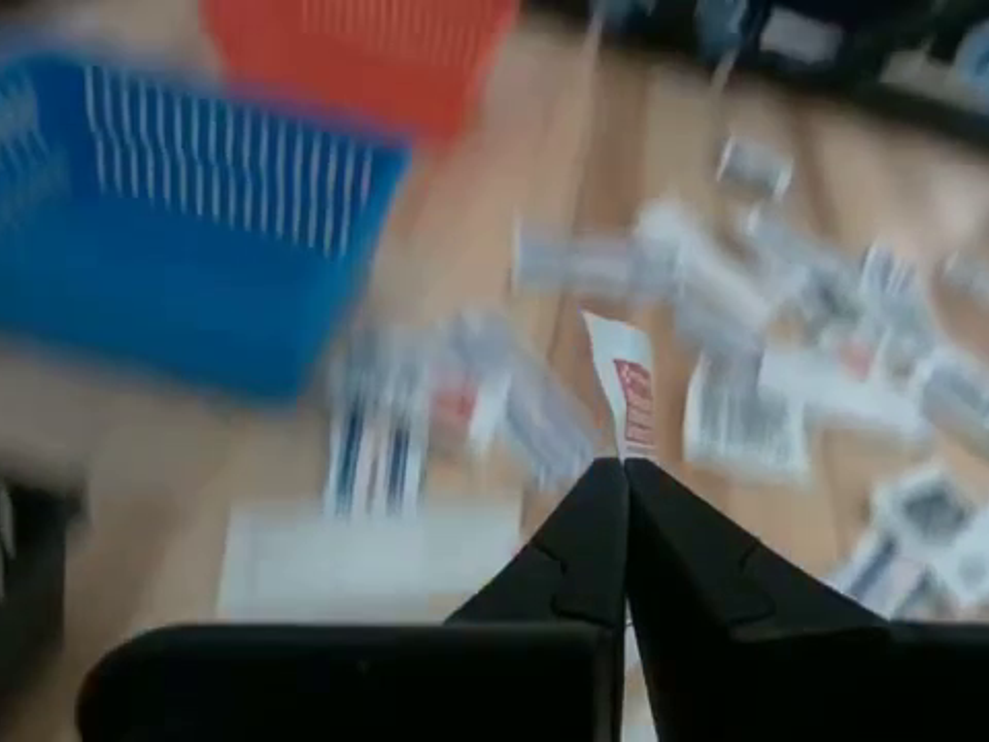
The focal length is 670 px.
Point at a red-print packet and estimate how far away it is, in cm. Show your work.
Location: (623, 347)
Opposite edges: (602, 388), (651, 379)
Span in the image = √((651 − 602)² + (388 − 379)²) = 50 px
Real span ≈ 2.2 cm
Distance = focal length × real span / span in the image = 670 × 2.2 / 50 = 29.5 cm
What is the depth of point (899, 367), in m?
0.338
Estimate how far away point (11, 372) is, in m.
0.222
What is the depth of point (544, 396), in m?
0.269
